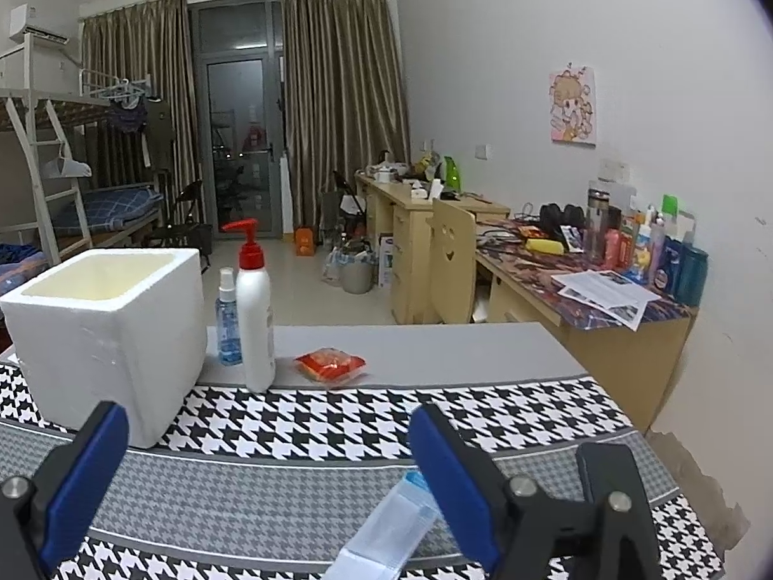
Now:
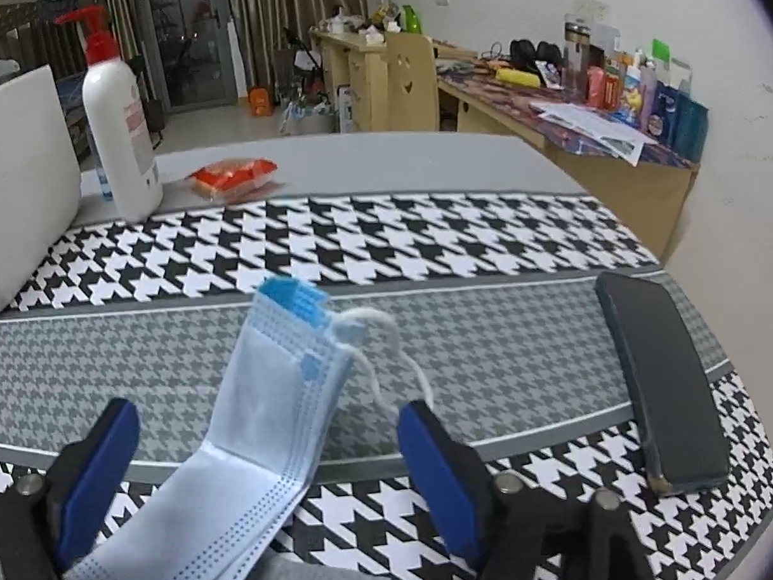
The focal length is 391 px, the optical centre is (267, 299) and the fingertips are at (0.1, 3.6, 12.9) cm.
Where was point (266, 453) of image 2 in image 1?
[383, 554]
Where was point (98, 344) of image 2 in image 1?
[252, 486]
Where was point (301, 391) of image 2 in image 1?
[418, 521]
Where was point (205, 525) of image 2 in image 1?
out of view
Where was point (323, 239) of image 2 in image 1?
[399, 424]
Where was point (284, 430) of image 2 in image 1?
[401, 541]
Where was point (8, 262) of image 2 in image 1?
[164, 411]
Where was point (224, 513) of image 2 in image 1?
out of view
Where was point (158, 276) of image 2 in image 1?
[287, 441]
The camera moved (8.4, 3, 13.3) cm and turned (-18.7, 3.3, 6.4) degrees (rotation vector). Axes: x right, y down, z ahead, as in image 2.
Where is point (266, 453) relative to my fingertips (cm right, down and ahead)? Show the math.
Match in image 1: (383, 554)
Lens distortion: too large to triangulate
Estimated depth ≈ 14.3 cm
Right of the camera ≈ 0.0 cm
Down from the camera ≈ 6.0 cm
Offset = (right, down, depth) - fingertips = (0.0, 6.0, 14.3) - (0.1, 3.6, 12.9) = (-0.1, 2.4, 1.4) cm
Between the fingers? no
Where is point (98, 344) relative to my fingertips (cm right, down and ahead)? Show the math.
Match in image 1: (252, 486)
Lens distortion: too large to triangulate
Estimated depth ≈ 22.3 cm
Right of the camera ≈ -10.4 cm
Down from the camera ≈ 2.8 cm
Offset = (right, down, depth) - fingertips = (-10.4, 2.8, 22.3) - (0.1, 3.6, 12.9) = (-10.5, -0.8, 9.4) cm
Between the fingers? no
